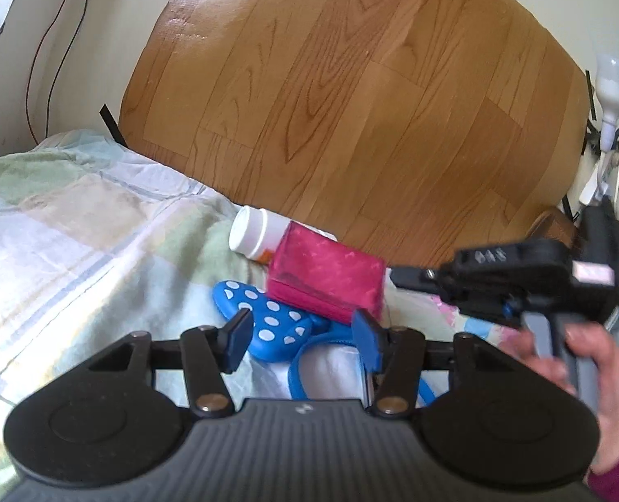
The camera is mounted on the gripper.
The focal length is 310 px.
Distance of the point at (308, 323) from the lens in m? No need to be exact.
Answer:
0.22 meters.
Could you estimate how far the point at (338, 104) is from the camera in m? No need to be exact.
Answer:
0.37 meters.
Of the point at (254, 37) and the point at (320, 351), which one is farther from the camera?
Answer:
The point at (254, 37).
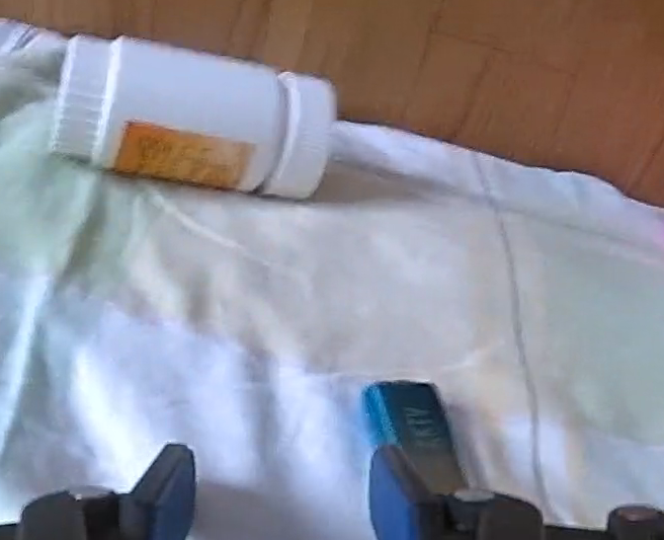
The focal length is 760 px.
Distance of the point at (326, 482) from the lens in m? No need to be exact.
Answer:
0.18 meters.
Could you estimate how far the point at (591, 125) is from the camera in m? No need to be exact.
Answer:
0.42 meters.
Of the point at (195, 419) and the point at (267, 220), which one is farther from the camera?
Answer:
The point at (267, 220).
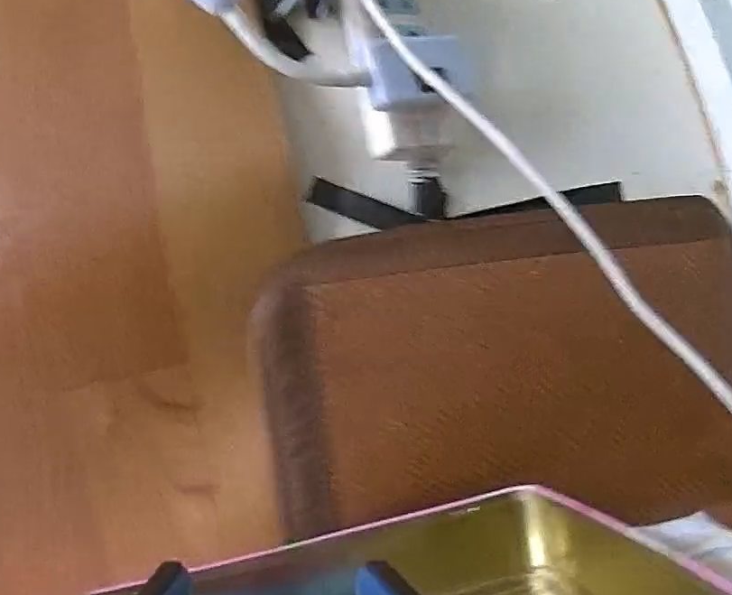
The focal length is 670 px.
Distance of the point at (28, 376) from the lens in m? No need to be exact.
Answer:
0.38 meters.
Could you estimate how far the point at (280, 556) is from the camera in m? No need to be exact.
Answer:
0.37 meters.
